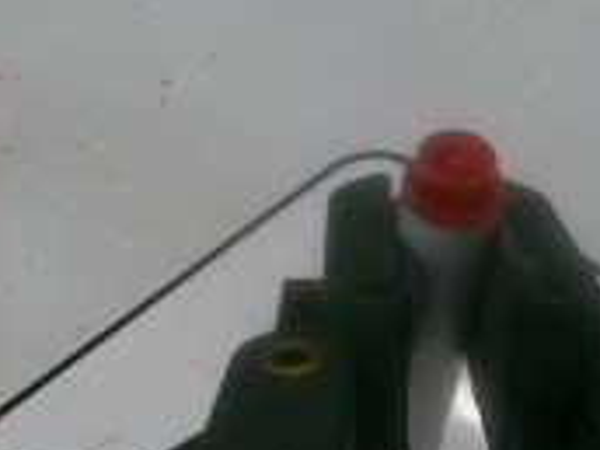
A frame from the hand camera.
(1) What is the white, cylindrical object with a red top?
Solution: A marker
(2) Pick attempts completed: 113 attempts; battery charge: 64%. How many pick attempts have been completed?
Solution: A total of 113 pick attempts have been completed.
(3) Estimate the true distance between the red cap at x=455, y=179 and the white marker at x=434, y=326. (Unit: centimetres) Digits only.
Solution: 2.0
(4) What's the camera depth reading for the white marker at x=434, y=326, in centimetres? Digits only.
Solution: 9.5
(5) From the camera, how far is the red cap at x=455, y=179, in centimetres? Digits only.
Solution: 8.6
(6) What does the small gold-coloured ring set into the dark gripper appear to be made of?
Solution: Brass or a similar metal
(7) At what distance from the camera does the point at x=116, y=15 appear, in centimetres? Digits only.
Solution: 35.8
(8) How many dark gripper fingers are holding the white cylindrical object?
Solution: Two dark gripper fingers are holding it.
